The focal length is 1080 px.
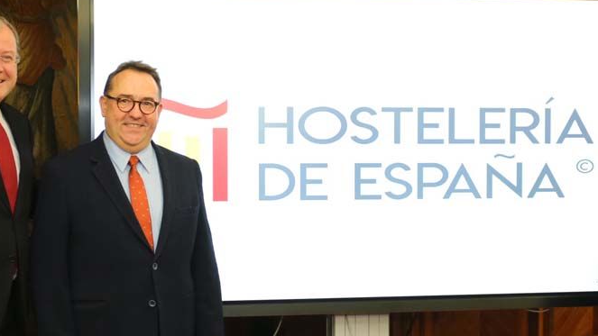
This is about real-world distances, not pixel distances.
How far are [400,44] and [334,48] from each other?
0.24 m

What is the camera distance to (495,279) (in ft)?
12.5

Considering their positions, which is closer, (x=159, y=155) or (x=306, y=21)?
(x=159, y=155)

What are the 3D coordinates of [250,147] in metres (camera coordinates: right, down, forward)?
(-0.16, -0.07, 3.66)

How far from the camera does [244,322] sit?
5423 mm

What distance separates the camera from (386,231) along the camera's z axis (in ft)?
12.3

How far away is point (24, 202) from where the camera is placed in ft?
10.7

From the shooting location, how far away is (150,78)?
304cm

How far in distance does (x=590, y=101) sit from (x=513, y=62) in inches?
12.7

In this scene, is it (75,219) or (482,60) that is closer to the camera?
(75,219)

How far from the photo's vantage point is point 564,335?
4.97 m

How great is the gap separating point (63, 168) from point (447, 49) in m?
1.46

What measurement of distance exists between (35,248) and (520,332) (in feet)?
8.52

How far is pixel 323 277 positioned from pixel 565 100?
3.55 feet

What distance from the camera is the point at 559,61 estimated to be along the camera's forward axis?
12.6 ft

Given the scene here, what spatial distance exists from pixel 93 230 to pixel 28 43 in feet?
9.54

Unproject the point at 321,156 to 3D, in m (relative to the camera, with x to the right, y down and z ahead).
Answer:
(0.08, -0.04, 3.69)

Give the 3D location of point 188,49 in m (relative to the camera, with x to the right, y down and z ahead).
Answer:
(-0.37, -0.39, 3.62)

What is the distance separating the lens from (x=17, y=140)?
3313 millimetres

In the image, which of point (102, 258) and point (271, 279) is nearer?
point (102, 258)

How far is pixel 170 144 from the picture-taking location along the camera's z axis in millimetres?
3594
